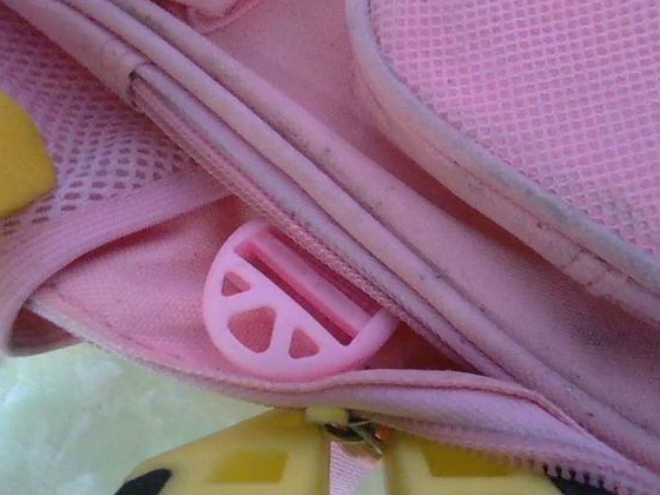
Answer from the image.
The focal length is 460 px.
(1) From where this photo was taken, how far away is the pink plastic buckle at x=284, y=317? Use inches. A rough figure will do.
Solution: 3 in
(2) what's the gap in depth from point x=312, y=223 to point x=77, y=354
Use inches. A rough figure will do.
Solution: 4 in
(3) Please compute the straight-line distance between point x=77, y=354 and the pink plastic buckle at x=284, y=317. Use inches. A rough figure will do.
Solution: 5 in
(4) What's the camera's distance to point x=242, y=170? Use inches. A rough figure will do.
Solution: 3 in
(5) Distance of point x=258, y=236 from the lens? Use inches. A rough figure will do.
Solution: 3 in
